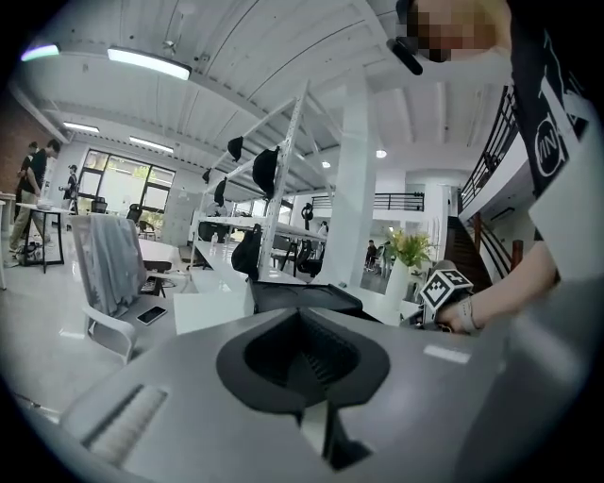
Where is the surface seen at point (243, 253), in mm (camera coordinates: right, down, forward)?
(-252, 66, 625)

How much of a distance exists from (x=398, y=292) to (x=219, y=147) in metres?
4.417

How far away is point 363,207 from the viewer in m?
0.825

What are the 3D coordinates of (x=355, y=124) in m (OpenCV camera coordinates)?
(0.450, -0.907, 0.896)

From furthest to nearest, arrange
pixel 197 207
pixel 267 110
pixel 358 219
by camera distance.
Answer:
pixel 197 207 > pixel 267 110 > pixel 358 219

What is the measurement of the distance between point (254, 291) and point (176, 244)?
17.094 ft

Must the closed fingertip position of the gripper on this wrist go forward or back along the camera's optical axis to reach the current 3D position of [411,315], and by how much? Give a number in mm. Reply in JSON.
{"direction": "forward", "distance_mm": 155}

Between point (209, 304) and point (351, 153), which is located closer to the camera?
point (209, 304)

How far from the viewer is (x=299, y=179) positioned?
1.139m

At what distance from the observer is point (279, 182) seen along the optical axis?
64.4 centimetres

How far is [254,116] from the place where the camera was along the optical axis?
1.779m

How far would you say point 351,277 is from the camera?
0.817 metres

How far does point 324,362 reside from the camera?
67 mm

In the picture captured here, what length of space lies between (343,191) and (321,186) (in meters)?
0.339

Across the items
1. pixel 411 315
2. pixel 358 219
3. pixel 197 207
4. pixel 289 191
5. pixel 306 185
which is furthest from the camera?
pixel 197 207

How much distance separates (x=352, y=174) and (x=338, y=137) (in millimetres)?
453

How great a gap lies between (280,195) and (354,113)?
3.399 ft

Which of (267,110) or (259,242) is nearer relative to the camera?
(259,242)

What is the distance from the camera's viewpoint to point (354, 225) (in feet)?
2.738

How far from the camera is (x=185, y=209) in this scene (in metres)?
3.897

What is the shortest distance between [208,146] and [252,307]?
14.050 ft

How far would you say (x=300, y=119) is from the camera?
66.5 centimetres

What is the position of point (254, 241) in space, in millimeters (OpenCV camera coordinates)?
(-199, 14, 629)

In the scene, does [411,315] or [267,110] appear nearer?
[411,315]

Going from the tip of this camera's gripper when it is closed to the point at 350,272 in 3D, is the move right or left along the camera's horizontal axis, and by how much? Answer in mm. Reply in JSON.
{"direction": "right", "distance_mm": 304}

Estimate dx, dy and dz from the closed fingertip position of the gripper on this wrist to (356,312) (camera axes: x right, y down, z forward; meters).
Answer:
(0.126, 0.118, 0.184)

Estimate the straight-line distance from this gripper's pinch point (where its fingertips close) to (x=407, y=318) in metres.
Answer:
0.333
